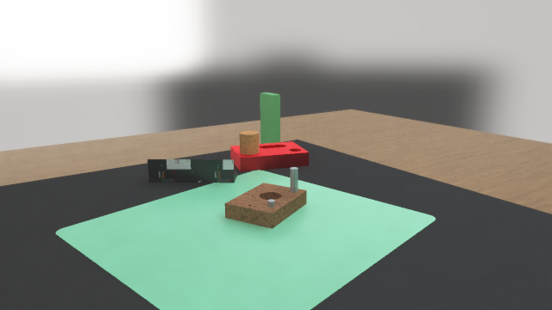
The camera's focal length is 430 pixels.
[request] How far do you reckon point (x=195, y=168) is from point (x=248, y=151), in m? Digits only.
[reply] 0.12
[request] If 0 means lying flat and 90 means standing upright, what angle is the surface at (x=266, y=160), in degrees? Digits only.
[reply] 89
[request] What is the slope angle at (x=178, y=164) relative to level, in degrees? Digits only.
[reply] 90
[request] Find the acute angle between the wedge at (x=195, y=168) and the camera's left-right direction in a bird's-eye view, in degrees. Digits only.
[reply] 2
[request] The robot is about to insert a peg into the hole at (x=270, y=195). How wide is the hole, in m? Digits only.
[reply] 0.03
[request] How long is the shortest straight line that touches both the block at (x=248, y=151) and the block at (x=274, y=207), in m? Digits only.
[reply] 0.13
